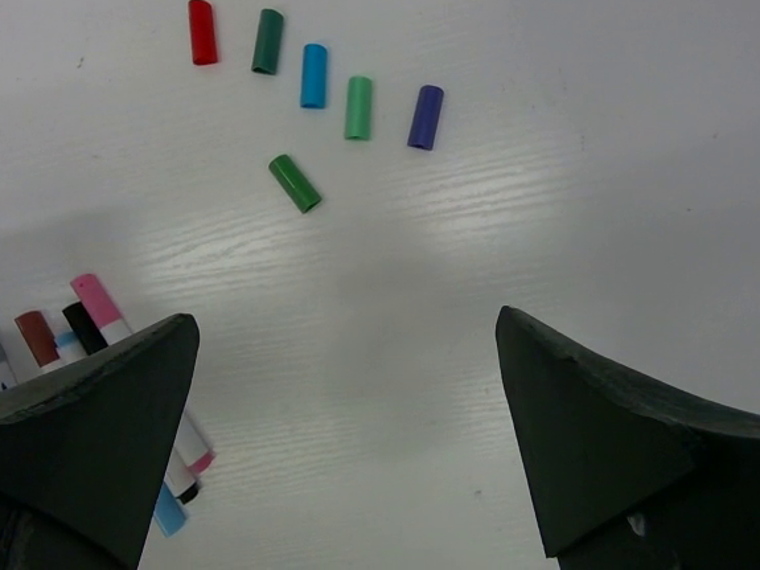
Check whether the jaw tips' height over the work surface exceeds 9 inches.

No

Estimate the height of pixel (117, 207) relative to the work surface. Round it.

0 inches

